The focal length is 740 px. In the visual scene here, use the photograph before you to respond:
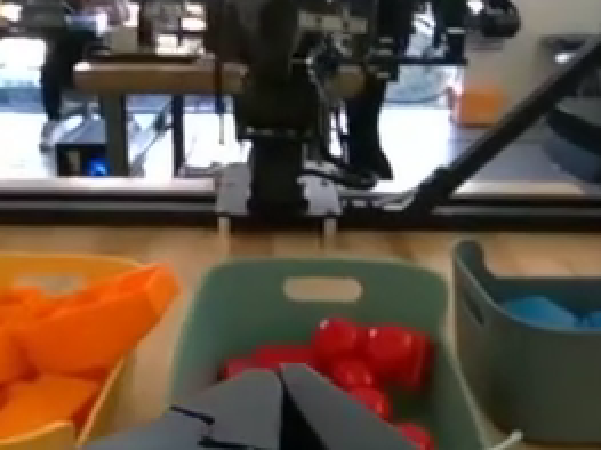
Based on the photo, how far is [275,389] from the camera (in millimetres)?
95

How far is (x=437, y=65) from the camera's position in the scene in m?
2.201

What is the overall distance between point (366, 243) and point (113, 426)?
382 mm

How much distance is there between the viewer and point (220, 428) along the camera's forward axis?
0.081 m

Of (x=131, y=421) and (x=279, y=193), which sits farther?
(x=279, y=193)

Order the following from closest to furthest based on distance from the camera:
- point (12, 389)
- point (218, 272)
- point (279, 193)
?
point (12, 389)
point (218, 272)
point (279, 193)

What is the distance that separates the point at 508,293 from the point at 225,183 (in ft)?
1.252

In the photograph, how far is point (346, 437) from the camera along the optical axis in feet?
0.260

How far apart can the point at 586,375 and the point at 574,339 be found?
0.024m

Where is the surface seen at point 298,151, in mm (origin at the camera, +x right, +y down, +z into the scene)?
(-6, -73, 762)

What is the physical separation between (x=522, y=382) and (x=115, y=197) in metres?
0.534

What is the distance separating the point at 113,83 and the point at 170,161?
3.755ft

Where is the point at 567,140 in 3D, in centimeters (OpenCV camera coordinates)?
(88.8, -28.1, 265.7)

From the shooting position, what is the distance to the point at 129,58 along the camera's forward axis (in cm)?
208.5

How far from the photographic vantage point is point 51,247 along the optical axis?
700mm

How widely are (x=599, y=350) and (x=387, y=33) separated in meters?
1.973

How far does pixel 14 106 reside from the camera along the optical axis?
4.169 metres

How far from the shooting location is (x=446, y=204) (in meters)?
0.813

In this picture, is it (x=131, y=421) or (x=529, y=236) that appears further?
(x=529, y=236)

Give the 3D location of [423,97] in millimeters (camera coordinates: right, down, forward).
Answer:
(703, -749, 4554)

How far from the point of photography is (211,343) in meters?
0.434

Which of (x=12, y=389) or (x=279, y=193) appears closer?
(x=12, y=389)

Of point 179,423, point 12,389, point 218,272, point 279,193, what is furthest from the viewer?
point 279,193
